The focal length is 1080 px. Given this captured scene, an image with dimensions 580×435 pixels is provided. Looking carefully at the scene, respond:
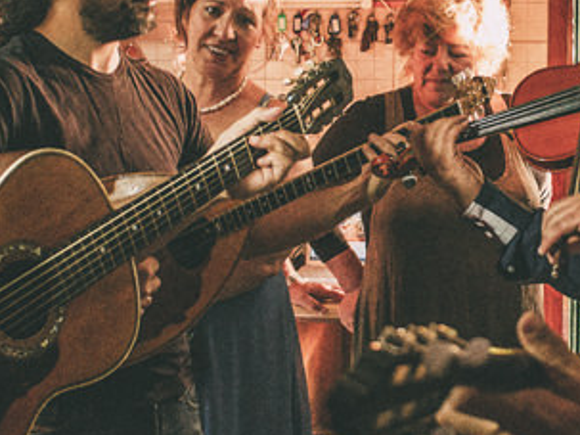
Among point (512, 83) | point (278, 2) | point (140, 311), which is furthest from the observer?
point (512, 83)

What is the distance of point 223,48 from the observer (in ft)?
8.79

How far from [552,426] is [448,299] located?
71.3 inches

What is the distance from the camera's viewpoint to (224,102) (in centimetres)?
281

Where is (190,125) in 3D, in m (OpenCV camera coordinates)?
(-0.20, -0.19, 2.24)

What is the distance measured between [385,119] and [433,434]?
1.97 metres

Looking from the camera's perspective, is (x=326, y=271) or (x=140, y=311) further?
(x=326, y=271)

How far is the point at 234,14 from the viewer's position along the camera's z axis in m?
2.65

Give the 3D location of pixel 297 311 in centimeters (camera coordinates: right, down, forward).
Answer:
(3, 29, 346)

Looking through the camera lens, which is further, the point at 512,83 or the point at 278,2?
the point at 512,83

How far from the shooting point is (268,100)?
7.76 ft

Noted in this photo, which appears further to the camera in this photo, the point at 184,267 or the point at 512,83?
the point at 512,83

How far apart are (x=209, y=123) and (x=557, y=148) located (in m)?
0.89

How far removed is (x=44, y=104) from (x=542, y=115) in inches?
39.8

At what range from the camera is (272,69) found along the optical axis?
13.2 feet

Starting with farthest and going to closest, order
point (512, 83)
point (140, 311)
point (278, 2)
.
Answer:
point (512, 83)
point (278, 2)
point (140, 311)

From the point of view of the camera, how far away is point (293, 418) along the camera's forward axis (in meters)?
2.34

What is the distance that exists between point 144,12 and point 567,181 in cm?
181

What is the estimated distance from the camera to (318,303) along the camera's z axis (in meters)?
3.46

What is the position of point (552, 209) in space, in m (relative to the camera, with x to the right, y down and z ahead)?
(0.46, -0.01, 1.87)

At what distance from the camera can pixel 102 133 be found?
1972 millimetres

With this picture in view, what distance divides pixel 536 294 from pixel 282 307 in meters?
0.76

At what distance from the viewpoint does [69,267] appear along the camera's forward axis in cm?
164
